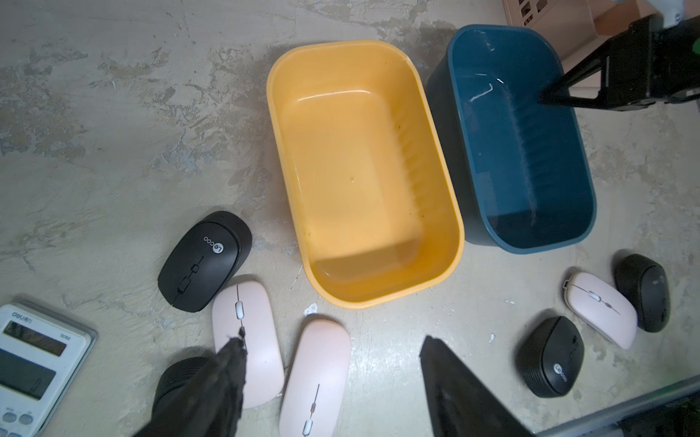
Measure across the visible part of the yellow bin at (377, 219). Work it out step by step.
True size ≈ 24.6 cm
Edge pixels: (336, 42), (395, 298)
Size in pixels = √((395 − 336)² + (298 − 42)²) = 263 px
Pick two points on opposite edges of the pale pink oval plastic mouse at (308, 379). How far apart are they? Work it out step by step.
True size ≈ 5.9 cm
Edge pixels: (289, 375), (344, 387)
Size in pixels = √((344 − 289)² + (387 − 375)²) = 56 px
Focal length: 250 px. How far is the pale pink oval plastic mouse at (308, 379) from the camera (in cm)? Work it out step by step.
Distance from the camera = focal length × true size ÷ size in pixels = 250 × 5.9 ÷ 56 = 26.3 cm
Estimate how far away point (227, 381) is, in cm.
8.0
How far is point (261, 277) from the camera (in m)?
0.266
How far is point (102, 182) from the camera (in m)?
0.250
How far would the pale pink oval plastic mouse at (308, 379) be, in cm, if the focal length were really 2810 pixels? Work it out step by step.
Distance from the camera = focal length × true size ÷ size in pixels = 2810 × 5.9 ÷ 56 = 296.1 cm
